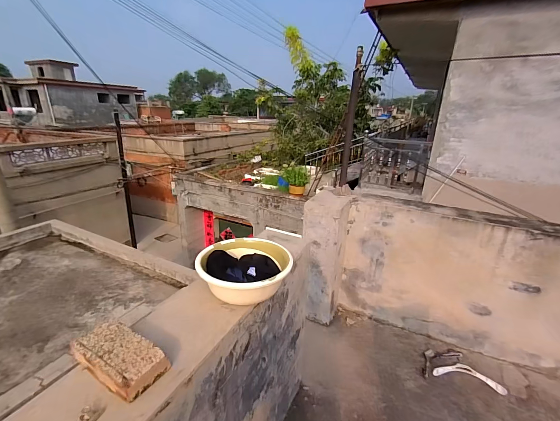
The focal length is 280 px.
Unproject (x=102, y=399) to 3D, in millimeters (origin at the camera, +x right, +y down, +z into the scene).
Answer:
(-391, 415, 605)

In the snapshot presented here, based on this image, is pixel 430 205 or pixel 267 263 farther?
pixel 430 205

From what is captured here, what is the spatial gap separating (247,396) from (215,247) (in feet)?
1.827

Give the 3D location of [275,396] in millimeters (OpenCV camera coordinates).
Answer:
(-22, 880, 1303)

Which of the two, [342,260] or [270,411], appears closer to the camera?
[270,411]

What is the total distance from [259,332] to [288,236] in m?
0.508

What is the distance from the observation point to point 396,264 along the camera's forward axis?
81.15 inches

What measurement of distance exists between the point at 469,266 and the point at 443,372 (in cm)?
71.2

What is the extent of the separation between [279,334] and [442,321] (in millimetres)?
1482

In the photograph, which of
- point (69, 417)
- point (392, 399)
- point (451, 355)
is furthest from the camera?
point (451, 355)

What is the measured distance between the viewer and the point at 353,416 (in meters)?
1.501

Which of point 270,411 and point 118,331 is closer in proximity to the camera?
point 118,331

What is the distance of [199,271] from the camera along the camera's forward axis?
2.801 ft

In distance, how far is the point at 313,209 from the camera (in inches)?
76.06

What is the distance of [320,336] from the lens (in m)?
2.072

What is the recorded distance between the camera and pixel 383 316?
7.231 feet

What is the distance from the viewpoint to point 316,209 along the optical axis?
6.268 ft

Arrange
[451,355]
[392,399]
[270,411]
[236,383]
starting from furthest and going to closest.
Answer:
[451,355]
[392,399]
[270,411]
[236,383]

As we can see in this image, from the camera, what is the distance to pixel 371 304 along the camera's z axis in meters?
2.235

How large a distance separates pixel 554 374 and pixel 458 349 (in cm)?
52.0

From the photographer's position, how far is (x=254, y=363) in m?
1.019

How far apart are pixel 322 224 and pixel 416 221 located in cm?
63.8

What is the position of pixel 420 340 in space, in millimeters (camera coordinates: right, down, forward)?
(1031, 950, 2013)
